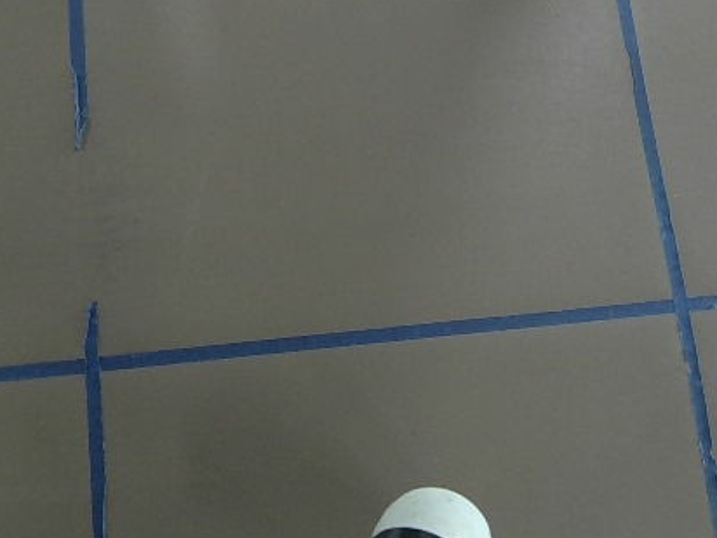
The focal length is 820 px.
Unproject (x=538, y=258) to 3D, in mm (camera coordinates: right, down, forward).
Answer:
(124, -7, 560)

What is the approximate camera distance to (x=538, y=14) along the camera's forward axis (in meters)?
0.602

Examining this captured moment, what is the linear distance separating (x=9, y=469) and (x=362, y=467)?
0.219 meters

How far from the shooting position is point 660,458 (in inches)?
20.88

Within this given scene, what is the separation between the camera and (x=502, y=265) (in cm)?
55.8

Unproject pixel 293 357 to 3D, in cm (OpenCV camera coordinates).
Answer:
(-4.3, 5.8, 53.9)

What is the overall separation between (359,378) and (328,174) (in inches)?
5.58

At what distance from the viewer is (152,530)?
511 mm

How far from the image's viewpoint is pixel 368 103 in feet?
1.911

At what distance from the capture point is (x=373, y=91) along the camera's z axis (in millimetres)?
585

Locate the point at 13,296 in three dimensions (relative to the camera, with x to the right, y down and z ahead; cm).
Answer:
(-22.2, 1.8, 54.2)

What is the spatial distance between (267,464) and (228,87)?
0.848 ft

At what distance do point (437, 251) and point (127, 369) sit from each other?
21.8 centimetres

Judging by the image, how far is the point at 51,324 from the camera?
53.9 centimetres

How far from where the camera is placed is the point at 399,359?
1.774 ft

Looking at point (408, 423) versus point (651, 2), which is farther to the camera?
point (651, 2)

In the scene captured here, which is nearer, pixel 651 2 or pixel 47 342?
pixel 47 342

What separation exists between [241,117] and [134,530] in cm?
28.1

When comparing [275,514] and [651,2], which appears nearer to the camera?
[275,514]

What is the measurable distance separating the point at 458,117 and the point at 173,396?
0.272 metres

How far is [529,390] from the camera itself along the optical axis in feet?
1.767
